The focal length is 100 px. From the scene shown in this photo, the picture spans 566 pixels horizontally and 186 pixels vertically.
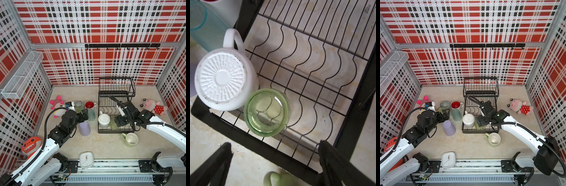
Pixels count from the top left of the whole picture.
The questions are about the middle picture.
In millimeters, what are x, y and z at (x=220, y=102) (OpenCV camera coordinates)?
(-92, 12, 145)

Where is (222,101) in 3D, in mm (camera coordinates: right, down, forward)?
(-90, 12, 146)

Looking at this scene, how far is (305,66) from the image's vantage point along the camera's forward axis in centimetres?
23.9

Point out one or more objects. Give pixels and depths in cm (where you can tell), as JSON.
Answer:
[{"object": "white mug", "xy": [222, 80], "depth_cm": 14.8}, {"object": "clear green glass", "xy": [267, 112]}]

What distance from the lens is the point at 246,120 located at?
0.458 ft

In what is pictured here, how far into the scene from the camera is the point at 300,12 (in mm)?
250

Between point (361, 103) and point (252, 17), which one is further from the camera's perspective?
point (252, 17)

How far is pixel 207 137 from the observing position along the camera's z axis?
248 millimetres

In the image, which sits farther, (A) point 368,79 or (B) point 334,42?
(B) point 334,42

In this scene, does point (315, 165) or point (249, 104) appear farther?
point (315, 165)

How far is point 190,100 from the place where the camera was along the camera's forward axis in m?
0.255

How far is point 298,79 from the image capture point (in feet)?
0.779

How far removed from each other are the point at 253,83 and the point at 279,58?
0.354 ft

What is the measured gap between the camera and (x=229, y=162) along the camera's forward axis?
0.296ft

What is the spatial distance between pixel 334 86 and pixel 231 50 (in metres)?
0.216

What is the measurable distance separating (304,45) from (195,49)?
29.5 cm

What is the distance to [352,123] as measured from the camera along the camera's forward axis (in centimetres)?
21.4

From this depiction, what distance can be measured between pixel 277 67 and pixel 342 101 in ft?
0.527
